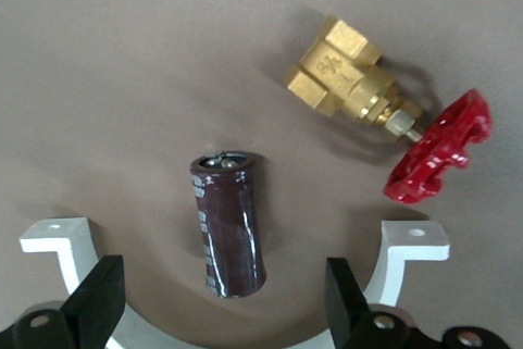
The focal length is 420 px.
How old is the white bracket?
Can't tell from the photo
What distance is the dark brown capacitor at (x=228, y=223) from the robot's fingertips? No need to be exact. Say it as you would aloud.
Three centimetres
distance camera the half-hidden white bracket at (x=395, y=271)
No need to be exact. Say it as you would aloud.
Eighteen centimetres
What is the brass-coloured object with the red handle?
It is a valve.
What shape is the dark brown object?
A cylinder
